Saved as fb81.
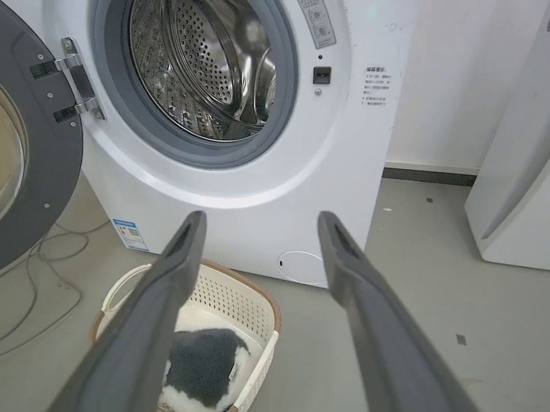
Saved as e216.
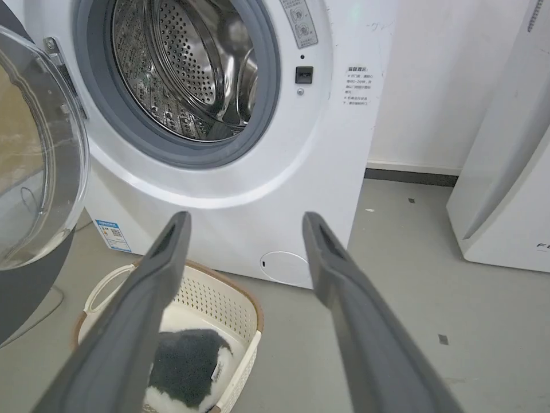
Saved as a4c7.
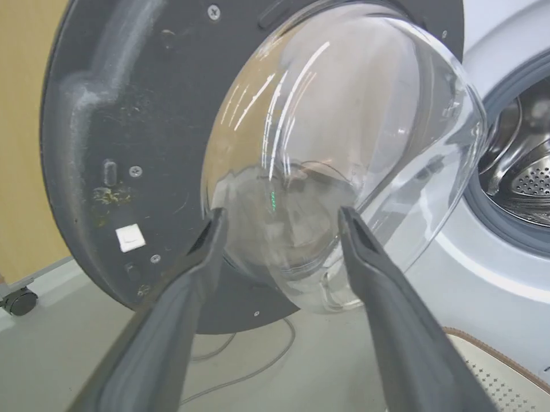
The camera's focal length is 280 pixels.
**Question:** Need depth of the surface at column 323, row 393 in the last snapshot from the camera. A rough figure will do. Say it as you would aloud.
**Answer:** fifty-six centimetres

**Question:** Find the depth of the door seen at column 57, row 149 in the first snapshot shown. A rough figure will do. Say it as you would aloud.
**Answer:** forty-five centimetres

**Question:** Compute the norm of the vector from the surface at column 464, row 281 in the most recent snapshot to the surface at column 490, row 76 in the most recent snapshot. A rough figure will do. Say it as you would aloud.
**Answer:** thirty-seven centimetres

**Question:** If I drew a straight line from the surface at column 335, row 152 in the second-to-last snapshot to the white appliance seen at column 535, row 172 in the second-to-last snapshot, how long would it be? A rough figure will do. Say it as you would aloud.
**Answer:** forty centimetres

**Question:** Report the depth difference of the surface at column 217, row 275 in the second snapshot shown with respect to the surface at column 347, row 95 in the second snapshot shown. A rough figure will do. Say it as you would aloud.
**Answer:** sixteen centimetres

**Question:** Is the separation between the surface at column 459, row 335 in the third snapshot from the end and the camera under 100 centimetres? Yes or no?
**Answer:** yes

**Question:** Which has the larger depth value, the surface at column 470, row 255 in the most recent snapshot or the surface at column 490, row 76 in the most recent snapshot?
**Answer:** the surface at column 470, row 255 in the most recent snapshot

